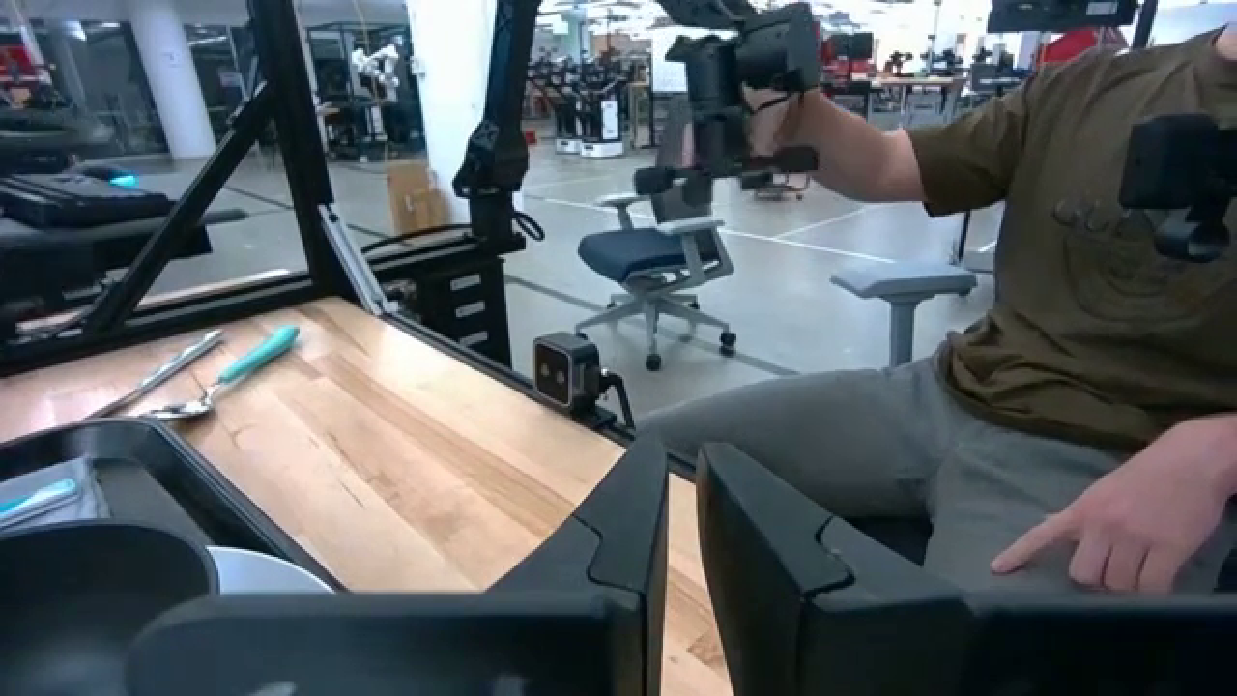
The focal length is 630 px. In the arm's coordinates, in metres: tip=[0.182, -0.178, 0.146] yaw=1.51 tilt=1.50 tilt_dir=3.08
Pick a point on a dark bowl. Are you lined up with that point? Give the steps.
Dark bowl: pixel (101, 573)
Spot straight below the gripper: below the image
Offset right in the image ≈ -0.211 m
Offset up in the image ≈ 0.089 m
Image right, in the arm's axes = (cos(yaw), sin(yaw)) = (cos(1.51), sin(1.51)) = (0.061, 0.998)
Image up, in the arm's axes = (-sin(yaw), cos(yaw)) = (-0.998, 0.061)
Move = offset right × image right + offset up × image up = -0.211 × (0.061, 0.998) + 0.089 × (-0.998, 0.061) = (-0.102, -0.205) m
Goal = tip + move = (0.182, -0.178) + (-0.102, -0.205) = (0.080, -0.383) m
Length of the move = √((-0.102)² + (-0.205)²) = 0.229 m
Lined up (within 0.02 m)? 0.229 ≥ 0.02, so no
